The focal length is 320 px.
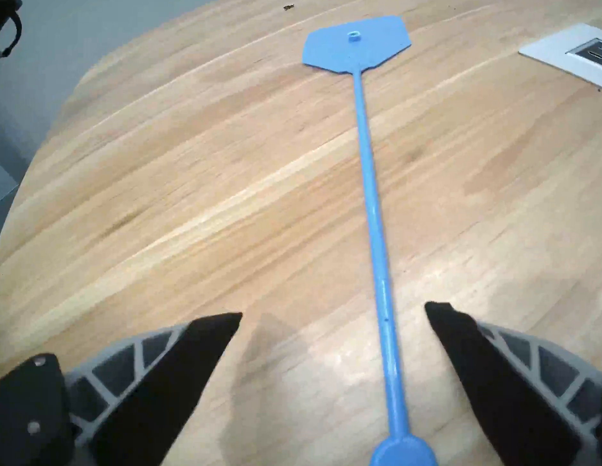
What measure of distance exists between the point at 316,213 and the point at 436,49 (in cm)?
20.2

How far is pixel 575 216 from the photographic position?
12.0 centimetres

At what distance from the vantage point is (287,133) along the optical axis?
224 mm

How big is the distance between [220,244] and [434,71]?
0.20 meters

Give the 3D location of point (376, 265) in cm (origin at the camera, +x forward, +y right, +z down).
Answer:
(13.3, 3.2, 1.4)

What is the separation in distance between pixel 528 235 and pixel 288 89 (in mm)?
223

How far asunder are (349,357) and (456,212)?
0.09m

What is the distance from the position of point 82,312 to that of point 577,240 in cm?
25.6

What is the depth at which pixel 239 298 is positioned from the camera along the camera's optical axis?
0.484 ft

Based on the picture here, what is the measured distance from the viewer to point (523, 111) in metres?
0.17

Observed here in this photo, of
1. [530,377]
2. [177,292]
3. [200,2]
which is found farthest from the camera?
[200,2]

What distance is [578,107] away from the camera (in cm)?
16.2

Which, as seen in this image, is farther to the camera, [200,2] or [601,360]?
[200,2]

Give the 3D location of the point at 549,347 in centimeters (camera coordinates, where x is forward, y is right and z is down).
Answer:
(6.7, 6.2, 2.9)

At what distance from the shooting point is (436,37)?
10.42 inches

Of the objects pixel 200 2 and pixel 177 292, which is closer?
pixel 177 292

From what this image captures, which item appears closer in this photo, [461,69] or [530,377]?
[530,377]

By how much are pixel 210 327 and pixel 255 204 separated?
0.320 feet

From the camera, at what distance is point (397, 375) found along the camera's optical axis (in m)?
0.10

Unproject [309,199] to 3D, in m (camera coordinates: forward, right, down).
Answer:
(0.175, 0.004, -0.019)

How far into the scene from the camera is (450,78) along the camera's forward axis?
0.21 m

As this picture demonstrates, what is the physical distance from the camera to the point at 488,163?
0.507ft

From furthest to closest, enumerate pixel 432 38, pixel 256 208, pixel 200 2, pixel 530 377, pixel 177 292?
pixel 200 2 → pixel 432 38 → pixel 256 208 → pixel 177 292 → pixel 530 377
